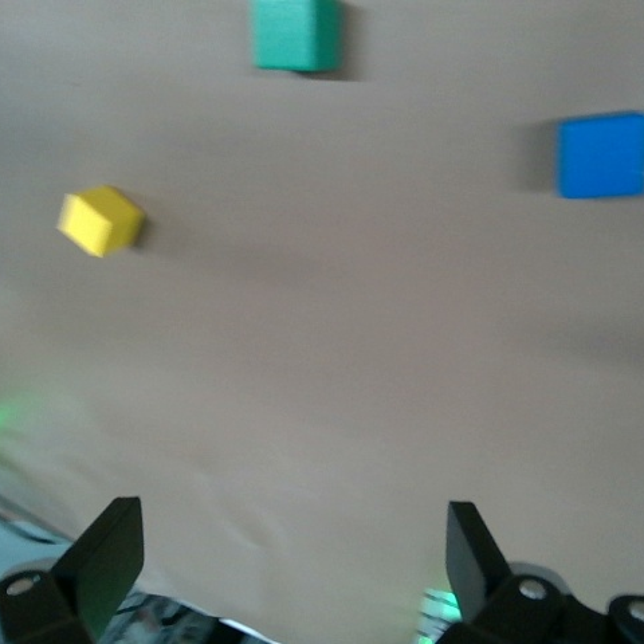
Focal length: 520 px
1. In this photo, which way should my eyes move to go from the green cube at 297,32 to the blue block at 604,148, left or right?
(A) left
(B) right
B
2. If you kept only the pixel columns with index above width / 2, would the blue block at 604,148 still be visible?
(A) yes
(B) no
A
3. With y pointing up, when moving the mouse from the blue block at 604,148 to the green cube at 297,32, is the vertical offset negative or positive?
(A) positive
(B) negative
A
